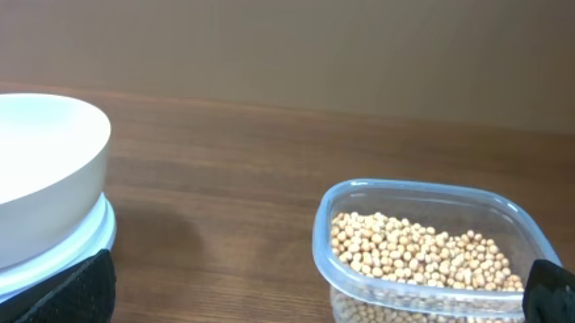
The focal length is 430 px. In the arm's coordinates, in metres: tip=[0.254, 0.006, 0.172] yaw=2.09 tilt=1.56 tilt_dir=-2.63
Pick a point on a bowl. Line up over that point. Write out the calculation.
Bowl: at (5, 151)
Spot straight below the gripper: below the image
Offset right in the image ~ -0.258 m
Offset up in the image ~ 0.241 m
Image right, in the arm's axes = (cos(yaw), sin(yaw)) = (cos(2.09), sin(2.09)) = (-0.496, 0.868)
Image up, in the arm's axes = (-sin(yaw), cos(yaw)) = (-0.868, -0.496)
Move = offset right * image right + offset up * image up = -0.258 * (-0.496, 0.868) + 0.241 * (-0.868, -0.496) = (-0.081, -0.343) m
Target = tip + move = (0.254, 0.006) + (-0.081, -0.343) = (0.173, -0.337) m
Distance to move = sqrt((-0.081)**2 + (-0.343)**2) = 0.352 m
Lined up to begin with (within 0.02 m)? 0.352 >= 0.02, so no
